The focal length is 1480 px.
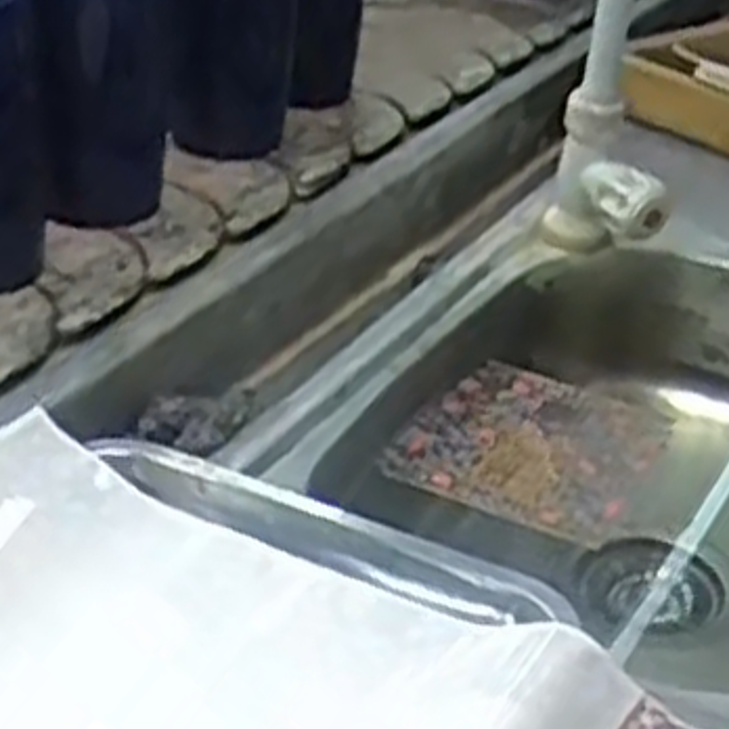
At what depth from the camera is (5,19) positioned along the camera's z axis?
0.769m

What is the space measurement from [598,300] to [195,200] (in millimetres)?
265

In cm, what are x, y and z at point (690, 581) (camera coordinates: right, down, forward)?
(17.5, 11.6, 78.3)

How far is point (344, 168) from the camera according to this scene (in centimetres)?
99.3

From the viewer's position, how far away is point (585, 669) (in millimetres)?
543

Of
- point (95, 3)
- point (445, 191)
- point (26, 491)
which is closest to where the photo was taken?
point (26, 491)

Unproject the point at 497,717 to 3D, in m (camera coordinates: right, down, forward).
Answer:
(0.047, 0.125, 0.515)

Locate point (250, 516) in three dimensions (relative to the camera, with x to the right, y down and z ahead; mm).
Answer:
(-49, 65, 638)

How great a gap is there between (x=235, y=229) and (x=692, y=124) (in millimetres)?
435

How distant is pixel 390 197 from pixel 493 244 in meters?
0.073

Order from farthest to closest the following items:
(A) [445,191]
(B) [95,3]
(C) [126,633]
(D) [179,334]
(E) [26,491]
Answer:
(A) [445,191] > (B) [95,3] > (D) [179,334] > (E) [26,491] > (C) [126,633]

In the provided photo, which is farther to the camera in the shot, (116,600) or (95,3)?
(95,3)

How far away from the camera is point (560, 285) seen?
0.957 m

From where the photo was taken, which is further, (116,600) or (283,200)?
(283,200)

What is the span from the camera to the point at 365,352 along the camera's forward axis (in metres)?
0.814

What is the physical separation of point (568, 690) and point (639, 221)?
1.502 ft

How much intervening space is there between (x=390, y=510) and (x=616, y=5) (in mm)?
322

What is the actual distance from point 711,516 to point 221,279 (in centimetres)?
29.7

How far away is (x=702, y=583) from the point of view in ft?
2.564

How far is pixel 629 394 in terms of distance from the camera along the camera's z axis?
0.884 meters

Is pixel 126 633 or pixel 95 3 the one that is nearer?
pixel 126 633

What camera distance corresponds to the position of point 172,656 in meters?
0.564

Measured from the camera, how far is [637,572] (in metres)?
0.793
